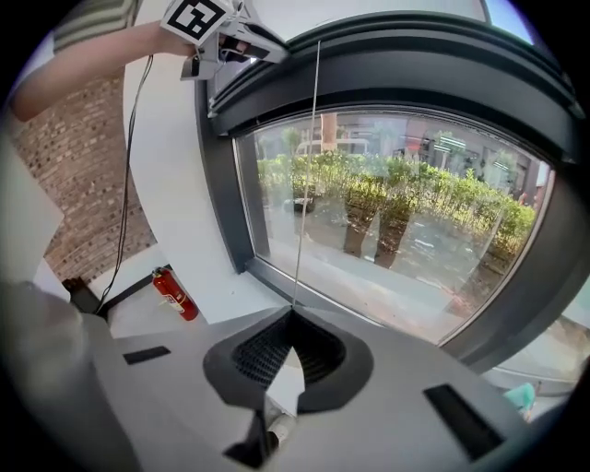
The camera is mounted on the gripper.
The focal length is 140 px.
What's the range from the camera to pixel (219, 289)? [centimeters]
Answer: 62.3 cm
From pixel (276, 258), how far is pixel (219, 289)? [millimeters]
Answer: 326 mm
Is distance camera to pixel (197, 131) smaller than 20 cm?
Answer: no
